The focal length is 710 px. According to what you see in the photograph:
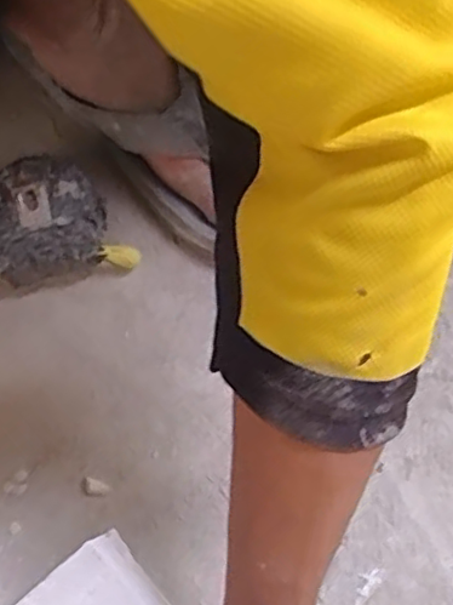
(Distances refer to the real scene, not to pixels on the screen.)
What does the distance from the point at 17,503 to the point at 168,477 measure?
0.10m

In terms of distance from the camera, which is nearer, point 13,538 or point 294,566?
point 294,566

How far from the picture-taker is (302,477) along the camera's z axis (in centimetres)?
25.6

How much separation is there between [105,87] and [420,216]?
312 mm

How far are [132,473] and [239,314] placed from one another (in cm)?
23.9

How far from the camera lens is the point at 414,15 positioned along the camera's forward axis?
18.6cm

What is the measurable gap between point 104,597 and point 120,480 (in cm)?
11.9

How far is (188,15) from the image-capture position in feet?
0.51

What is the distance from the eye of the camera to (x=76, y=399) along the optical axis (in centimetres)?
47.1

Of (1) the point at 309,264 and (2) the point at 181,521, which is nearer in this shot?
(1) the point at 309,264

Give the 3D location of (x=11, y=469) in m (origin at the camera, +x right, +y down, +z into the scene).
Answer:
(-0.140, 0.109, 0.452)

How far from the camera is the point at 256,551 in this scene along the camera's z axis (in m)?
0.28

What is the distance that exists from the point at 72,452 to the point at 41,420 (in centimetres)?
3.1

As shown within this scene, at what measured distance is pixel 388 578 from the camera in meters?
0.44

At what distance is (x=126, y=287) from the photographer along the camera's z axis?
1.603ft

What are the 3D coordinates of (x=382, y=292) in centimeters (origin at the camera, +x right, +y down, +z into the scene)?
(4.7, -0.3, 21.6)

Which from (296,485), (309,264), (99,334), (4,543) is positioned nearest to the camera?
(309,264)

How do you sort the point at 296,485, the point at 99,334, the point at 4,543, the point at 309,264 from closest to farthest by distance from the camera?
the point at 309,264
the point at 296,485
the point at 4,543
the point at 99,334

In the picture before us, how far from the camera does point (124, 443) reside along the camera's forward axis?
0.46 meters

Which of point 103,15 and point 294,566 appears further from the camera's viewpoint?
point 103,15

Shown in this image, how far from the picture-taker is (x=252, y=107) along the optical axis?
0.610ft

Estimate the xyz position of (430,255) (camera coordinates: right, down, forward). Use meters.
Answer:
(0.060, -0.014, 0.213)

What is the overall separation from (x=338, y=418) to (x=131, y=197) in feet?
1.02
